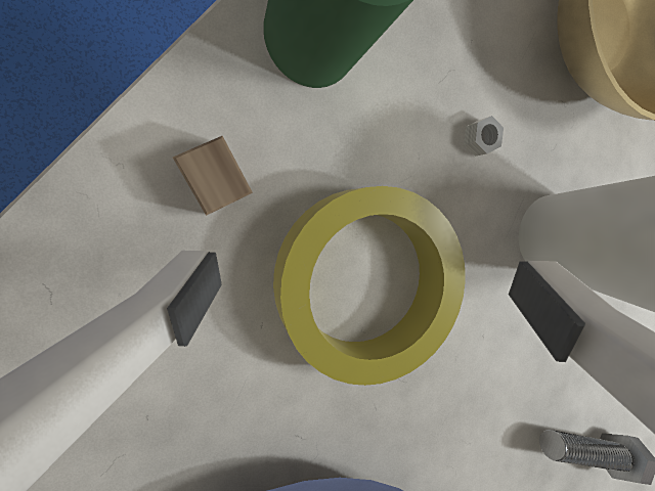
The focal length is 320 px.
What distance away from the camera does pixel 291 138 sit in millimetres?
168

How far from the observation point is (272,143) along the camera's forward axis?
0.17m

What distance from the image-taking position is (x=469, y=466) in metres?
0.23

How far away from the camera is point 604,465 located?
0.24 metres

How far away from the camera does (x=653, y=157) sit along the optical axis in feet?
0.83

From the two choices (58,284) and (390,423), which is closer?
(58,284)

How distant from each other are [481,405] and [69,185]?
0.900ft

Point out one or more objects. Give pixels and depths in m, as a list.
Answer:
- bowl (619, 48): 0.224 m
- bolt (602, 454): 0.237 m
- nut (490, 136): 0.199 m
- block (213, 175): 0.139 m
- cup (599, 237): 0.166 m

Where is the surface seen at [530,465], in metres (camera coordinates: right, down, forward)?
(0.156, 0.169, 0.249)

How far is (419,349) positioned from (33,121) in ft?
3.81

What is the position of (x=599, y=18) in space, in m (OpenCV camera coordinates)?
(0.181, -0.151, 0.216)

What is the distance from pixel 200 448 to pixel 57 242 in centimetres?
12.3

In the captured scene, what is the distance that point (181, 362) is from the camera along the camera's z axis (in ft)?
0.54

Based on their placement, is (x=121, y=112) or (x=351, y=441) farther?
(x=351, y=441)

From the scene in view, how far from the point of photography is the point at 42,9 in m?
0.85

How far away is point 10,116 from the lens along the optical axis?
0.86 meters

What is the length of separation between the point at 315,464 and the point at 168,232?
158 mm

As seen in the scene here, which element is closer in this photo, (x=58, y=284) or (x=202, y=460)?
(x=58, y=284)
